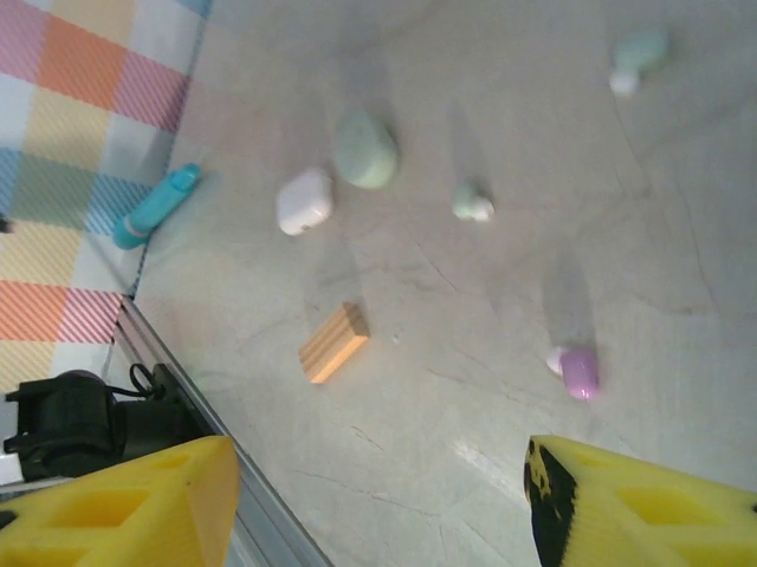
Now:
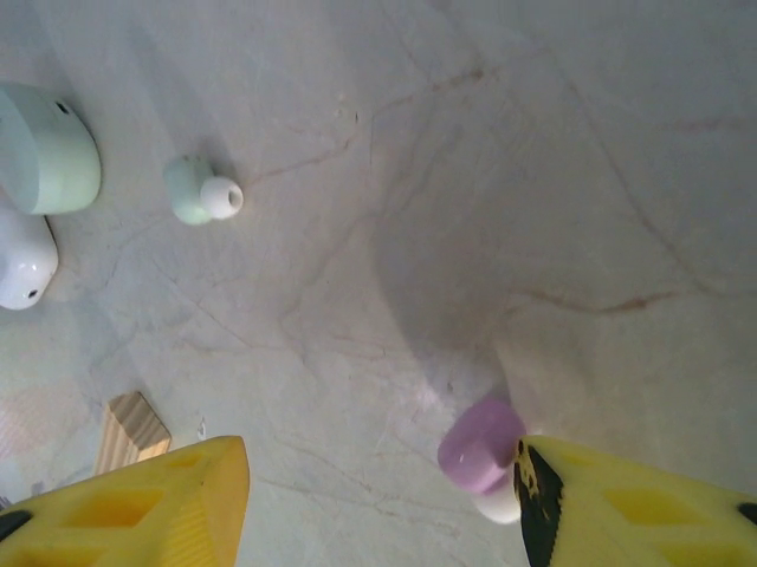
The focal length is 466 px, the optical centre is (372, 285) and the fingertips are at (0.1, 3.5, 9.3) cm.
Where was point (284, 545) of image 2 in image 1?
[429, 413]
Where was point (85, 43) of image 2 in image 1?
[417, 103]
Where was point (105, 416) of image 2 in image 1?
[336, 310]
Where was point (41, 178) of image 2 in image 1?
[371, 167]
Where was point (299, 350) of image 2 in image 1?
[492, 300]
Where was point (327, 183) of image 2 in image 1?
[546, 219]
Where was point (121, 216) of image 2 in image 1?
[395, 200]
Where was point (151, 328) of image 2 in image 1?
[387, 268]
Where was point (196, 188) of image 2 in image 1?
[469, 199]
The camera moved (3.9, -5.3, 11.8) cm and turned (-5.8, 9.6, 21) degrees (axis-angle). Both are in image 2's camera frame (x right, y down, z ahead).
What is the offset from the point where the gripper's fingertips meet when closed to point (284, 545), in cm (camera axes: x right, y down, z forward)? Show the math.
Same point in image 1: (429, 413)
Lens distortion: small
Without the rotation = (429, 413) rotated by (5.8, -9.6, -21) degrees = (384, 349)
Shift in y = 349 - 545 = -196 px
Pixels from centre = 349 - 285 = 64 px
Depth = (focal length * move down - pixels from centre * move ahead) / shift = (466 * (-5.3) - 64 * 11.8) / (-196) = (-2469.8 - 755.2) / (-196) = -3225 / (-196) = 16.5 cm
Right of the camera ≈ -3.1 cm
Down from the camera ≈ 9.4 cm
From the fingertips = (right, down, depth) - fingertips = (-3.1, 9.4, 16.5) - (0.1, 3.5, 9.3) = (-3.2, 5.9, 7.2) cm
Between the fingers? no
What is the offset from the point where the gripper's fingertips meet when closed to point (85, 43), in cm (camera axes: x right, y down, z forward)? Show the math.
Same point in image 1: (417, 103)
Lens distortion: small
Without the rotation = (417, 103) rotated by (5.8, -9.6, -21) degrees = (260, 55)
Shift in x = 260 - 85 = 175 px
Pixels from centre = 260 - 372 = -112 px
Depth = (focal length * move right - pixels from centre * move ahead) / shift = (466 * 3.9 - (-112) * 11.8) / 175 = (1817.4 - (-1321.6)) / 175 = 3139 / 175 = 17.9 cm
Right of the camera ≈ -11.2 cm
Down from the camera ≈ -9.4 cm
From the fingertips = (right, down, depth) - fingertips = (-11.2, -9.4, 17.9) - (0.1, 3.5, 9.3) = (-11.3, -12.9, 8.6) cm
Between the fingers? no
